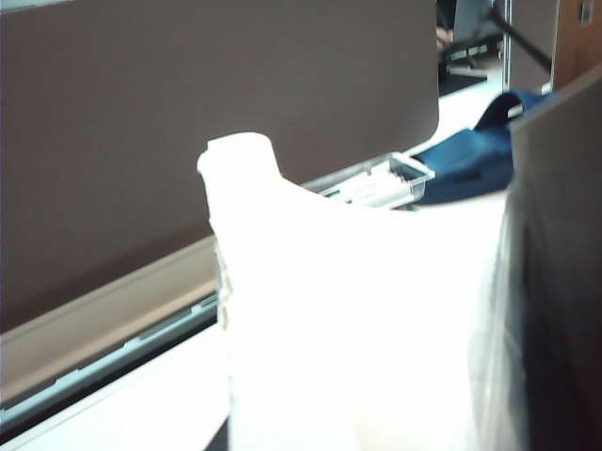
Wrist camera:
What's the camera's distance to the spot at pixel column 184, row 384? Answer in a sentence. The camera is 41.8 cm from the spot at pixel column 184, row 384.
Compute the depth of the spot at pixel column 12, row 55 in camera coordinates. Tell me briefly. 40.7 cm, roughly.
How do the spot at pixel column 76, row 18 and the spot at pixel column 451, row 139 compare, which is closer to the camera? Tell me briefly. Should be the spot at pixel column 76, row 18.
